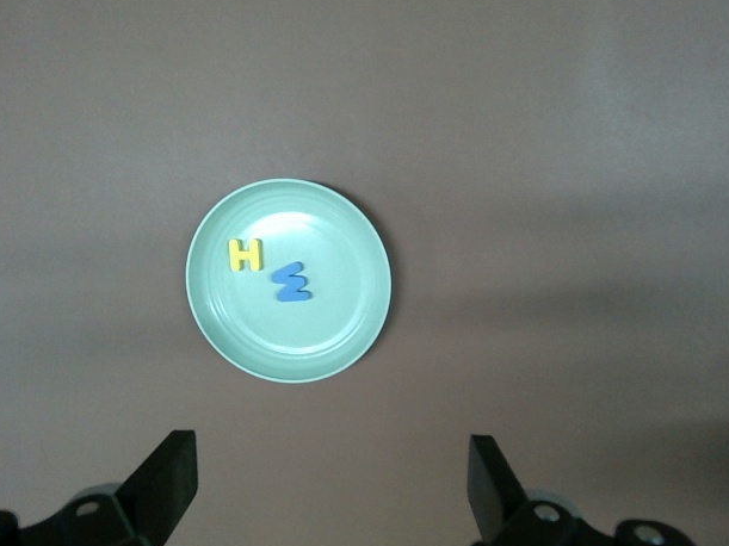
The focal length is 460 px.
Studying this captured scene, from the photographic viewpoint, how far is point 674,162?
420mm

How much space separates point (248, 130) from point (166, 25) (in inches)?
4.81

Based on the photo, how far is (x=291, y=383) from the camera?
1.598ft

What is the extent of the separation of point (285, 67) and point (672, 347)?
1.509 ft

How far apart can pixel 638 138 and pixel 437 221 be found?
0.20 m

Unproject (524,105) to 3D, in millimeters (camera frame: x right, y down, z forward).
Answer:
(145, -152, 422)

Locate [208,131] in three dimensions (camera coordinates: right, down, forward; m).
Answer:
(-0.151, -0.137, 0.449)

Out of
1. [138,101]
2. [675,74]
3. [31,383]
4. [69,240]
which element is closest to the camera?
[675,74]

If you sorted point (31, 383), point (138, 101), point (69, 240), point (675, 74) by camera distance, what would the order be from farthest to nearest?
point (31, 383) → point (69, 240) → point (138, 101) → point (675, 74)

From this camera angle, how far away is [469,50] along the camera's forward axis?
0.42 m

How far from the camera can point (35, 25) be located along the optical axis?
44.5cm

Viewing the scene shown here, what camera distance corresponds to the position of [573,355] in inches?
18.04

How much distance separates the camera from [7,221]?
0.48m

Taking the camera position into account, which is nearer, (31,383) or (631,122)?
(631,122)

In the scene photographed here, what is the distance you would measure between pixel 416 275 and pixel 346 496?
26.0 centimetres

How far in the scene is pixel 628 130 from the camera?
41.9 cm

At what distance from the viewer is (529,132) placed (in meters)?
0.43

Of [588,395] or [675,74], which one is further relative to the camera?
[588,395]

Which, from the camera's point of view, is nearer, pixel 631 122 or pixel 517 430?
pixel 631 122

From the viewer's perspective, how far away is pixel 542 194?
0.43 metres

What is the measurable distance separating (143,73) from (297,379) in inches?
13.09

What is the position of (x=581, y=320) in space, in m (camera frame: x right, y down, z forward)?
(0.213, 0.046, 0.451)

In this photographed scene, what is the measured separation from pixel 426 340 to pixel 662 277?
0.763ft
